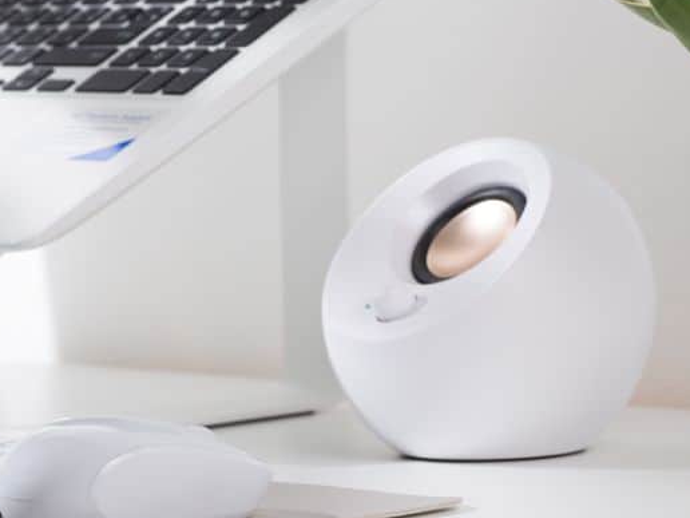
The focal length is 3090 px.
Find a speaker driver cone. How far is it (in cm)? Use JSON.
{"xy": [466, 233], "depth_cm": 124.4}
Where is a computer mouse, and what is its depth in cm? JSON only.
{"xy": [126, 481], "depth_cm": 98.7}
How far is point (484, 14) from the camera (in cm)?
158.0
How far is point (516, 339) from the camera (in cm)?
118.7
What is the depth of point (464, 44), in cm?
159.0
